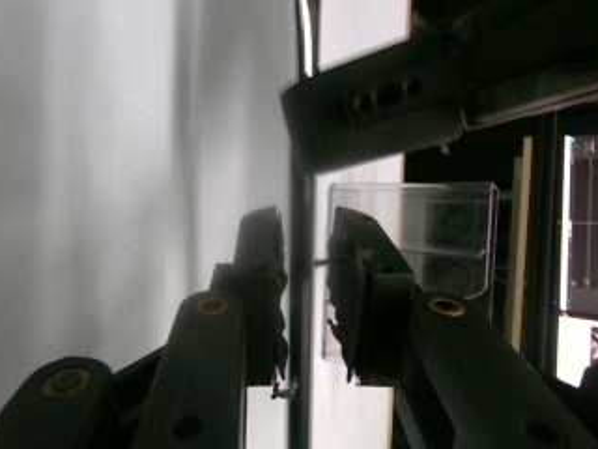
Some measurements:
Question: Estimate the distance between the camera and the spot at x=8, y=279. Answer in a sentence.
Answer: The depth is 10.5 centimetres.

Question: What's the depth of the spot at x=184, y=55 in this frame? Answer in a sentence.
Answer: I'd say 15.8 centimetres.

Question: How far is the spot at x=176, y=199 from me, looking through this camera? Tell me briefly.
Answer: Roughly 15.9 centimetres.

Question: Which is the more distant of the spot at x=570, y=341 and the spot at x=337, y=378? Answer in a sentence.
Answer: The more distant is the spot at x=570, y=341.

